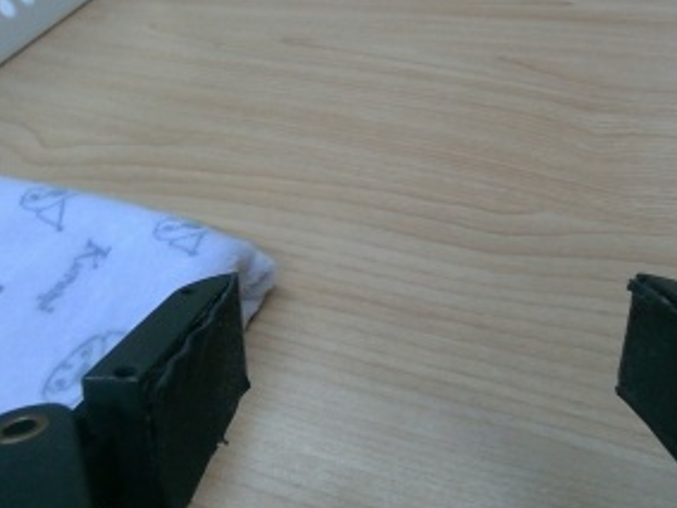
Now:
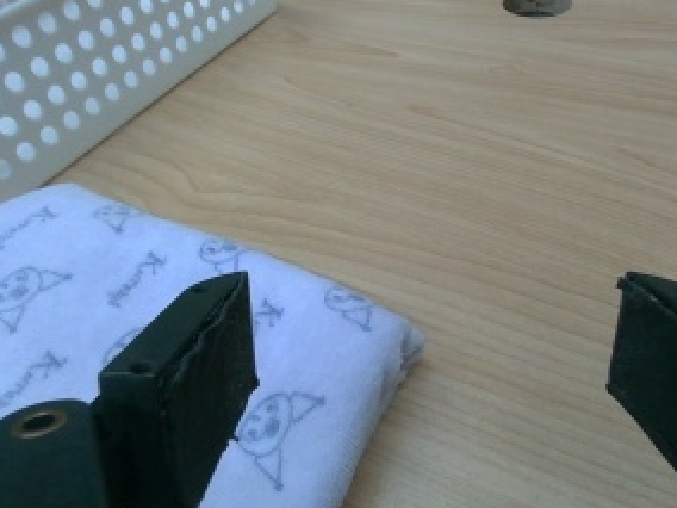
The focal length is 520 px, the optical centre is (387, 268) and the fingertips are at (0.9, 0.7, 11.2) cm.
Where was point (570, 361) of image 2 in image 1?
[440, 271]
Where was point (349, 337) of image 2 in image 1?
[172, 264]
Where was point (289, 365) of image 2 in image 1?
[109, 304]
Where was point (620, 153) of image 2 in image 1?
[501, 61]
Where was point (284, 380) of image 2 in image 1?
[102, 321]
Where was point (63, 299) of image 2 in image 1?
out of view
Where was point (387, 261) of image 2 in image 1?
[247, 194]
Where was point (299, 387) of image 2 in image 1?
[114, 325]
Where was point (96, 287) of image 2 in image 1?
out of view
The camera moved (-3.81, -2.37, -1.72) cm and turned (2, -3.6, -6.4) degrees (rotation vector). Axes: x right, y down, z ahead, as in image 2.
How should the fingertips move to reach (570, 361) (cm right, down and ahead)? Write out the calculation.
In image 1: (440, 271)
Lens distortion: small
With the camera's turn undone = (440, 271) rotated by (-2, 3.6, 6.4) degrees = (472, 297)
Disparity in x = 472 - 570 = -98 px
Pixels from centre = 472 - 387 = 85 px
Depth = (focal length · move right - pixels from centre · move ahead) / disparity = (520 · (-3.81) - 85 · (-1.72)) / (-98) = (-1981.2 - (-146.2)) / (-98) = -1835 / (-98) = 18.7 cm
Right of the camera = (x - centre x) · depth / focal length = (570 - 387) · 18.7 / 520 = 6.6 cm
Down from the camera = (y - centre y) · depth / focal length = (361 - 268) · 18.7 / 520 = 3.3 cm
Offset = (right, down, depth) - fingertips = (6.6, 3.3, 18.7) - (0.9, 0.7, 11.2) = (5.7, 2.6, 7.5) cm
Would the fingertips close on that exact spot? no
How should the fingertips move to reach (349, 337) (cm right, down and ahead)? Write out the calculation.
In image 1: (172, 264)
Lens distortion: small
With the camera's turn undone = (172, 264) rotated by (-2, 3.6, 6.4) degrees = (210, 260)
Disparity in x = 210 - 349 = -139 px
Pixels from centre = 210 - 387 = -177 px
Depth = (focal length · move right - pixels from centre · move ahead) / disparity = (520 · (-3.81) - (-177) · (-1.72)) / (-139) = (-1981.2 - 304.44) / (-139) = -2285.64 / (-139) = 16.4 cm
Right of the camera = (x - centre x) · depth / focal length = (349 - 387) · 16.4 / 520 = -1.2 cm
Down from the camera = (y - centre y) · depth / focal length = (337 - 268) · 16.4 / 520 = 2.2 cm
Offset = (right, down, depth) - fingertips = (-1.2, 2.2, 16.4) - (0.9, 0.7, 11.2) = (-2.1, 1.5, 5.2) cm
Would the fingertips close on that exact spot? no
